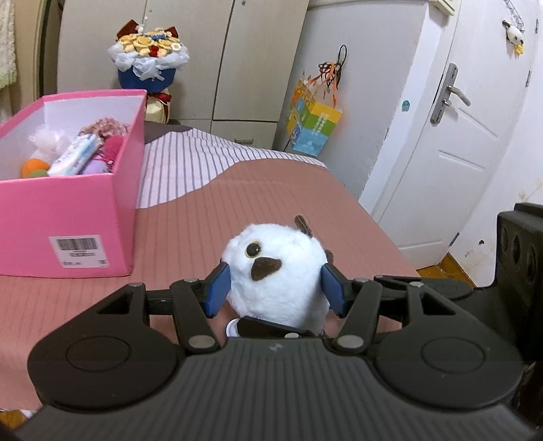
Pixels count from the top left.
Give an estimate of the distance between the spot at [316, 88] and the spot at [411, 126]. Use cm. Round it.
About 34 cm apart.

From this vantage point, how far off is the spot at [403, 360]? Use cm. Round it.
About 5 cm from the camera.

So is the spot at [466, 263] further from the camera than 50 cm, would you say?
Yes.

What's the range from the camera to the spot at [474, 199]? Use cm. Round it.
It's 105 cm away.

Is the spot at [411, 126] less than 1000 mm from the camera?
Yes.

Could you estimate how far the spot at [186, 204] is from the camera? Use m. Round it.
Depth: 0.31 m.

